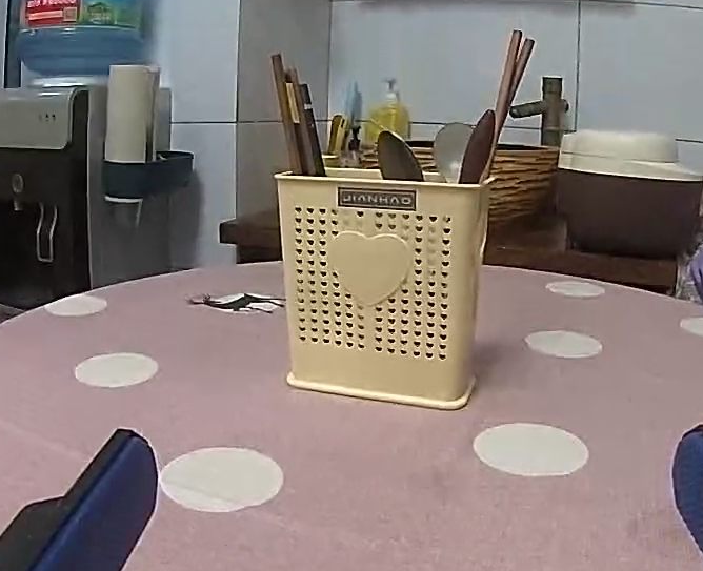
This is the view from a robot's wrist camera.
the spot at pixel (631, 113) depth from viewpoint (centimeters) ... 127.5
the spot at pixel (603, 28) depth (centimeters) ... 125.2
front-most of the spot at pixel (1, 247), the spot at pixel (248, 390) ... spot at pixel (248, 390)
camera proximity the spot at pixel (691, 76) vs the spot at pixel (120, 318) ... spot at pixel (120, 318)
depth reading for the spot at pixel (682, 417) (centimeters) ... 40.6
